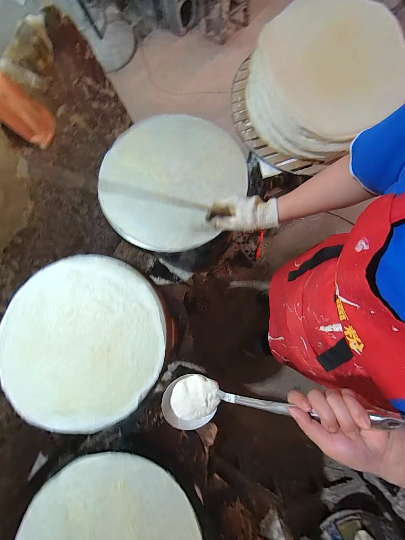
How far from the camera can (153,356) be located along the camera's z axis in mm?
526

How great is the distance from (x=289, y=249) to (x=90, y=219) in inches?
43.39

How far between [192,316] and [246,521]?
797 millimetres

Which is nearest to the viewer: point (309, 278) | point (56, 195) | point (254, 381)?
point (309, 278)

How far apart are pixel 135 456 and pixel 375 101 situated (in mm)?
1016

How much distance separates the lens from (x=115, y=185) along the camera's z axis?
2.002ft

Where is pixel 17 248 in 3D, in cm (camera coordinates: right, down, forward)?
(-53.6, -6.4, 70.9)

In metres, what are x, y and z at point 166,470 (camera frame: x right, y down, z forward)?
(-0.075, 0.435, 0.510)

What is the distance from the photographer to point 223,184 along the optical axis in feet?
1.943

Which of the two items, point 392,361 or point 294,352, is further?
point 294,352

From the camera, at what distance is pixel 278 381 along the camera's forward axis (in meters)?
1.303

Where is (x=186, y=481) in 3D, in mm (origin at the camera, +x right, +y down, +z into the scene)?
(-34, 473, 523)

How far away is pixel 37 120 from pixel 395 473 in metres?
0.922

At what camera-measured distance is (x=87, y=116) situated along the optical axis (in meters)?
0.758

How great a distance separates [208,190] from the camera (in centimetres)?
59.1

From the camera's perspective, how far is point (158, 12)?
6.291ft

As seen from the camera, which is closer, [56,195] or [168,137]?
[168,137]

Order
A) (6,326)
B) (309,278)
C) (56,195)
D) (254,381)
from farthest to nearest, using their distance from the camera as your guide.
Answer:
(254,381)
(56,195)
(6,326)
(309,278)

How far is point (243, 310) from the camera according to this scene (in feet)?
4.418

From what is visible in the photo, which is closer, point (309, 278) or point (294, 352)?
point (309, 278)

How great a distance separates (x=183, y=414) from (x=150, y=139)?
64.3cm

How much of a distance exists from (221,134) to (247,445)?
157.5 cm

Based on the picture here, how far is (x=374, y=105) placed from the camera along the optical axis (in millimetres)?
548
